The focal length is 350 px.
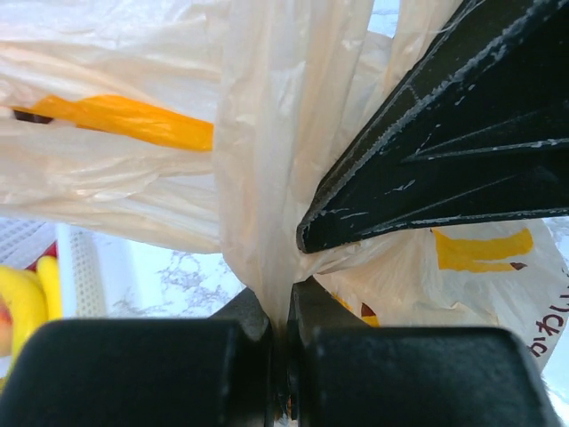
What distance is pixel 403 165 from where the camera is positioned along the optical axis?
8.6 centimetres

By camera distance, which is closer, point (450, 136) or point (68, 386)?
point (68, 386)

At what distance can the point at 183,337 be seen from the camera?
34mm

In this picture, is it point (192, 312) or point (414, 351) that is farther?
point (192, 312)

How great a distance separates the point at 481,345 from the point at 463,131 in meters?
0.062

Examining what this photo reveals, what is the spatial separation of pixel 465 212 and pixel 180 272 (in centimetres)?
42.8

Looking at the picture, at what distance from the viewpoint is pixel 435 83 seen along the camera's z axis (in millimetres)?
74

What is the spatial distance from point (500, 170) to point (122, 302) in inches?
19.45

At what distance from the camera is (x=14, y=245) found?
0.501 metres

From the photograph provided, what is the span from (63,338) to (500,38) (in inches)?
3.21

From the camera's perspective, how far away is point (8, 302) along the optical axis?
423mm

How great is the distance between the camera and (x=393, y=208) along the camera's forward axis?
95mm

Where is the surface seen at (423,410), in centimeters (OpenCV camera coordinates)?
(1.2, 1.7, 3.0)

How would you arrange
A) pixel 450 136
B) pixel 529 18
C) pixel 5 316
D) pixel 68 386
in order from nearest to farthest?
pixel 68 386 < pixel 529 18 < pixel 450 136 < pixel 5 316

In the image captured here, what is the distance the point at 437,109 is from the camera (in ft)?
0.249

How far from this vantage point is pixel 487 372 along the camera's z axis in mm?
32

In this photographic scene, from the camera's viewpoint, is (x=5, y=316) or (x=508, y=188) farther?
(x=5, y=316)

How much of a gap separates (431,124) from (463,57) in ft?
0.048

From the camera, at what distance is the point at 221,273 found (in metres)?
0.450

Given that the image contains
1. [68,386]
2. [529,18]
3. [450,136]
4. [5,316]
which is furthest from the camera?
[5,316]

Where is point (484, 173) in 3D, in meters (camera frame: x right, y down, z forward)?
(0.051, -0.011, 0.092)

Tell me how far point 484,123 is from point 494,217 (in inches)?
1.12

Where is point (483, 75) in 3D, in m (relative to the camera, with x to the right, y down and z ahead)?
(0.039, -0.028, 0.070)
